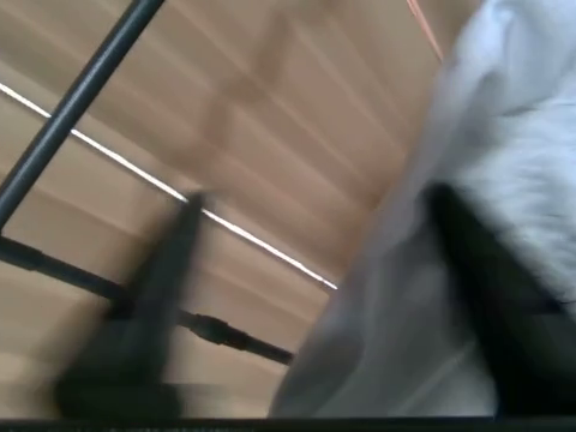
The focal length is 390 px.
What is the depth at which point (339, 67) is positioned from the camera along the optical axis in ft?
2.292

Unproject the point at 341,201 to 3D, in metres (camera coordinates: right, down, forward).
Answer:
(0.112, -0.032, 0.821)

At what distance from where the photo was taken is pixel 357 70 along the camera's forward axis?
2.365 ft

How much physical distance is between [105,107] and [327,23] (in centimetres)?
38.3

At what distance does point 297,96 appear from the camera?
0.677 meters

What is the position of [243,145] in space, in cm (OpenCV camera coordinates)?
(-7.6, -11.9, 65.9)

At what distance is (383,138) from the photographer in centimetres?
81.6

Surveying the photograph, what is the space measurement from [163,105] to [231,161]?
14.2cm

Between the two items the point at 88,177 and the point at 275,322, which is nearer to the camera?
the point at 88,177

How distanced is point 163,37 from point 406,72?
480 millimetres

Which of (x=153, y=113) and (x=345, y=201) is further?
(x=345, y=201)

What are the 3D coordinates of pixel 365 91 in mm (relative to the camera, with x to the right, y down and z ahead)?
(149, -240, 749)

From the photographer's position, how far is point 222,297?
76.8 centimetres

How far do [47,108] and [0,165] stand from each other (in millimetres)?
94

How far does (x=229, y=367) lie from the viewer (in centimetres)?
83.8

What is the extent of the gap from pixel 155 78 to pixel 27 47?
0.153m

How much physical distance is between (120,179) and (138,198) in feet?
0.134

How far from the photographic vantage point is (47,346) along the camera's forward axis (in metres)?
0.615

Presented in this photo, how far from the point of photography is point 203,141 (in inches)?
24.43

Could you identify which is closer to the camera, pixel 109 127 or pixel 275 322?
pixel 109 127

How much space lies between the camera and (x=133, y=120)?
21.90 inches
